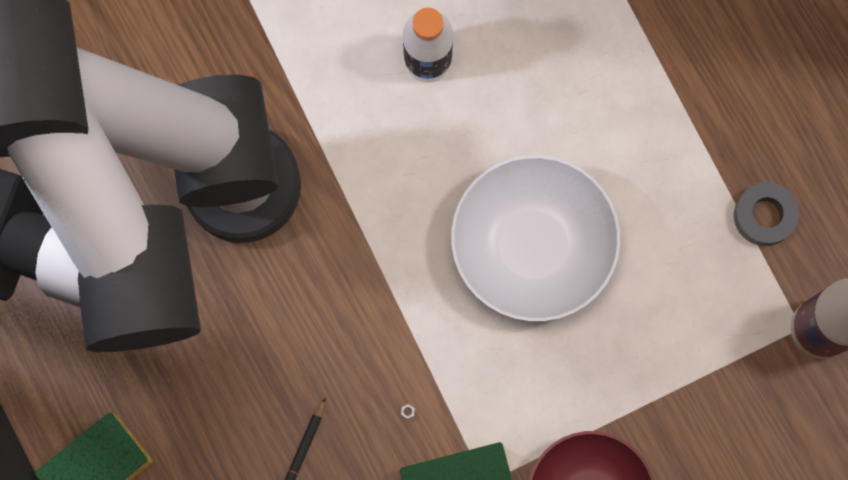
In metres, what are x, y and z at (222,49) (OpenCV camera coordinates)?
(-0.212, -0.200, 1.704)

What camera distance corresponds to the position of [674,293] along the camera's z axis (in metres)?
1.653

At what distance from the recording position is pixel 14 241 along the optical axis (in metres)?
1.308

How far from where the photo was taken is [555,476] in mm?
1613

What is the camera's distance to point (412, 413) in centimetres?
162.5

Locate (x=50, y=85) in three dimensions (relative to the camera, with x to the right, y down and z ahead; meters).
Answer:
(-0.270, -0.112, 1.172)

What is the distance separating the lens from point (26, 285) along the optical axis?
1658mm

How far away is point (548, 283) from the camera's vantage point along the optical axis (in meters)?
1.651

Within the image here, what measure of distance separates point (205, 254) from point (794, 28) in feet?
2.165

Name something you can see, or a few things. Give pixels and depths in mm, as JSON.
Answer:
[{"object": "bowl", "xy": [535, 238], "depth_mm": 1660}]

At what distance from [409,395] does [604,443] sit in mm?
201

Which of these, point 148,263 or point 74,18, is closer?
point 148,263

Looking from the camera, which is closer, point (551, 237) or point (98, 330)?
point (98, 330)

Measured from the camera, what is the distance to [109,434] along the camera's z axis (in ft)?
5.237

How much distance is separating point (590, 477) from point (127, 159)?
576 mm

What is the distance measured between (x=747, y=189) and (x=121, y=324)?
704 mm

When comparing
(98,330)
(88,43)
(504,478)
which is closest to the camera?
(98,330)

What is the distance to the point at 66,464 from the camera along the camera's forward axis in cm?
159.1
